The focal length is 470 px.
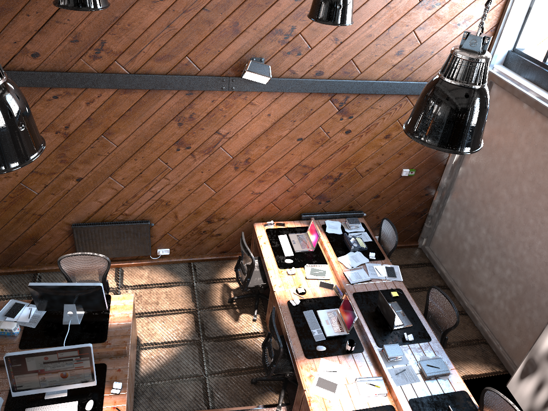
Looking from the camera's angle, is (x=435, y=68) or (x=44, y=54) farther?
(x=435, y=68)

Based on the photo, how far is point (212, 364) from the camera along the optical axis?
5.75 m

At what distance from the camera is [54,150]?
5714 mm

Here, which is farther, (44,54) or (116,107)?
(116,107)

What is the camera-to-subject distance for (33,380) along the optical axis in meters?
4.25

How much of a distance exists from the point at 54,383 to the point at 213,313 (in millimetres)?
2398

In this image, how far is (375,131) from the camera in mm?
6576

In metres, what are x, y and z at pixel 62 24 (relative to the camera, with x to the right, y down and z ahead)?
(-2.19, -1.88, 4.92)

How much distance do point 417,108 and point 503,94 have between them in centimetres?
428

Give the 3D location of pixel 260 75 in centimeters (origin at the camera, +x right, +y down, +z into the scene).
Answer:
(-15, -149, 544)

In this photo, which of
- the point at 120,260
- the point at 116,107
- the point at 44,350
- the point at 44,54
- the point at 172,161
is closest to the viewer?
the point at 44,350

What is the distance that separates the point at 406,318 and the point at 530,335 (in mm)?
1594

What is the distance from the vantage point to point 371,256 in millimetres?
6549

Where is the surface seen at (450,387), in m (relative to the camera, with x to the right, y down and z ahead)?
(1.85, 1.91, 4.99)

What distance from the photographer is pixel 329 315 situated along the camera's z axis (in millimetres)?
5546

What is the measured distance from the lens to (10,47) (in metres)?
4.94

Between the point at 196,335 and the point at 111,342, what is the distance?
133cm

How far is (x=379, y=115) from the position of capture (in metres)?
6.44

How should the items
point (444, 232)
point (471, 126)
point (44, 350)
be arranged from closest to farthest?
point (471, 126) → point (44, 350) → point (444, 232)

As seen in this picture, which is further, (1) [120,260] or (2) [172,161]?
(1) [120,260]

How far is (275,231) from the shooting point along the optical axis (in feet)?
22.3

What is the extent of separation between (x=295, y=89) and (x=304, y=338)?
2983 mm

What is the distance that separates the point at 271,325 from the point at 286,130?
2.57 meters
